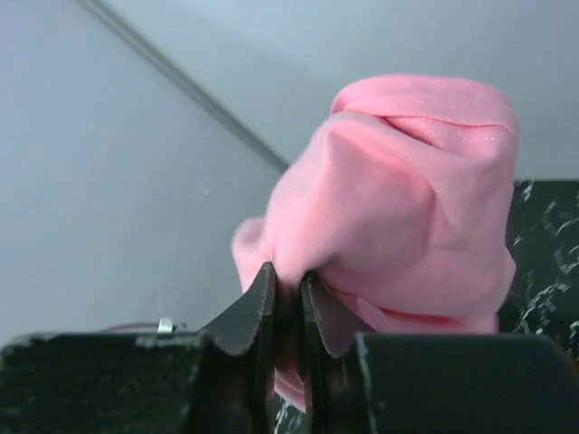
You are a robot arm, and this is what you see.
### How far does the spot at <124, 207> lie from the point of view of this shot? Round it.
81 centimeters

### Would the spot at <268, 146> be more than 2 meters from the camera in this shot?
no

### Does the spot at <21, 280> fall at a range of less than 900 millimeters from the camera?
yes

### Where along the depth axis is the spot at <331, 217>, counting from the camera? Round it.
12 centimeters

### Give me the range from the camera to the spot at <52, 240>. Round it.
72 centimeters

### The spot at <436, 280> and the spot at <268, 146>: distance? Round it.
93 centimeters

